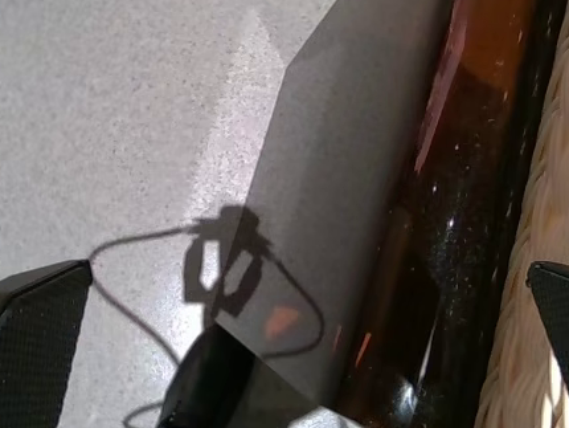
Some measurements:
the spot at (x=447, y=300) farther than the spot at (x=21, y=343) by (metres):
0.105
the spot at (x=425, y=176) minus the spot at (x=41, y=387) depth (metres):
0.113
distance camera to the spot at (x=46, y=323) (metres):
0.087
